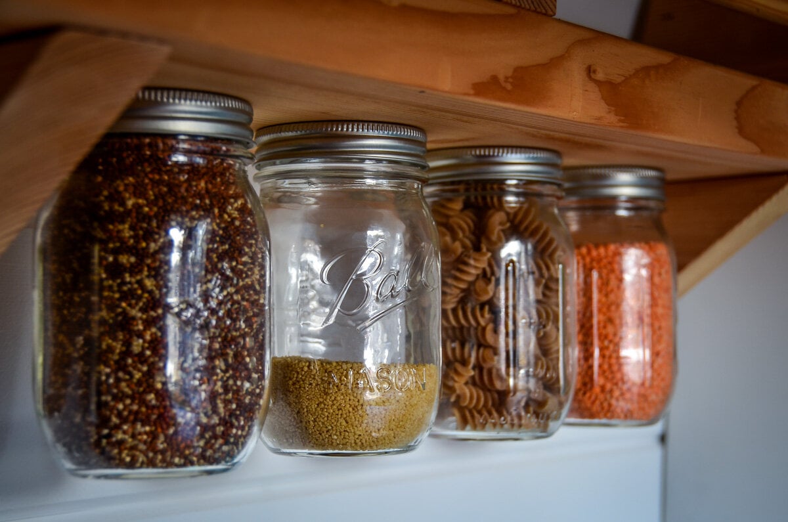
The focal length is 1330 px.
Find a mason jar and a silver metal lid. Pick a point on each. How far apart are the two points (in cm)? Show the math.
Mason jar: at (155, 295), depth ≈ 58.7 cm
Silver metal lid: at (340, 142), depth ≈ 67.3 cm
Difference in the image plane ≈ 10.9 cm
Depth difference = 67.3 − 58.7 = 8.6 cm
Straight-line distance = √(difference in the image plane² + depth difference²) = √(10.9² + 8.6²) = 13.9 cm
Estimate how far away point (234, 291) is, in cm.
61.0
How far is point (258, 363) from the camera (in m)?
0.626
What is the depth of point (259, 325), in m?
0.627
